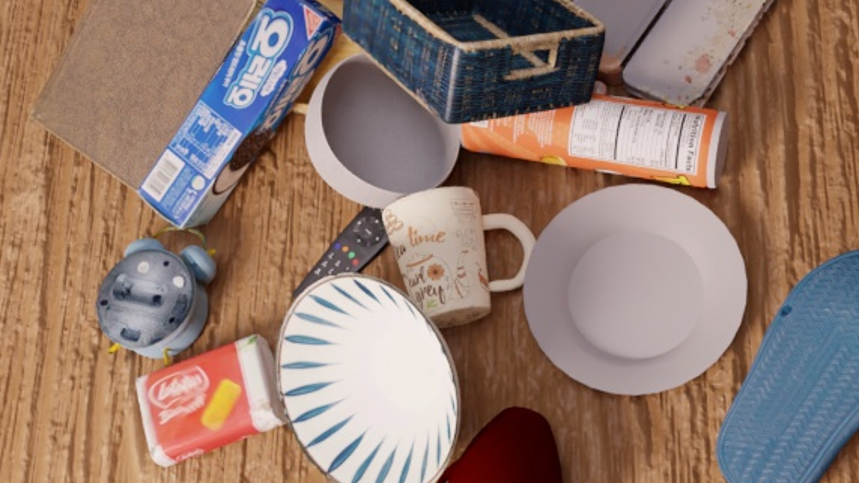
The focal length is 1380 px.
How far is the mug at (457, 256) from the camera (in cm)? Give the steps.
Opposite edges: (388, 241), (535, 241)
True size ≈ 11.9 cm
Size in pixels = 535 - 388 = 147 px
Depth = focal length * true size / size in pixels = 1380 * 11.9 / 147 = 111.7 cm
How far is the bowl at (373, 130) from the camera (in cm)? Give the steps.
Opposite edges: (317, 84), (442, 184)
True size ≈ 13.6 cm
Size in pixels = sqrt((442 - 317)^2 + (184 - 84)^2) = 160 px
Depth = focal length * true size / size in pixels = 1380 * 13.6 / 160 = 117.3 cm
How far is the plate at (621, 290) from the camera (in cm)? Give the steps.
Opposite edges: (523, 290), (747, 290)
True size ≈ 17.7 cm
Size in pixels = 747 - 523 = 224 px
Depth = focal length * true size / size in pixels = 1380 * 17.7 / 224 = 109.0 cm
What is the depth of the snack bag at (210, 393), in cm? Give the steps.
Opposite edges: (141, 423), (275, 375)
True size ≈ 11.7 cm
Size in pixels = sqrt((275 - 141)^2 + (423 - 375)^2) = 142 px
Depth = focal length * true size / size in pixels = 1380 * 11.7 / 142 = 113.7 cm
